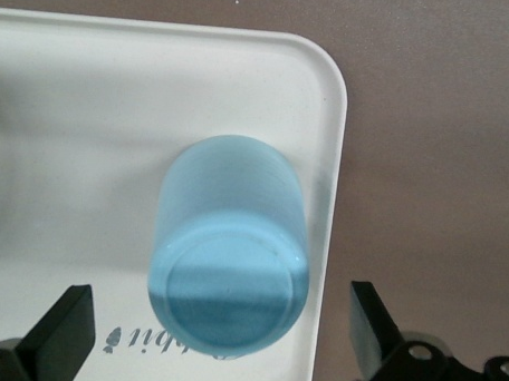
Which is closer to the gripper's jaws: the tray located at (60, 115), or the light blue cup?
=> the light blue cup
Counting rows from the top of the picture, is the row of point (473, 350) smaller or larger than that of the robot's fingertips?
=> larger
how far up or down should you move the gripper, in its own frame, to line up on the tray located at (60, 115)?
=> 2.5 inches up
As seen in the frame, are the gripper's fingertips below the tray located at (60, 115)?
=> yes
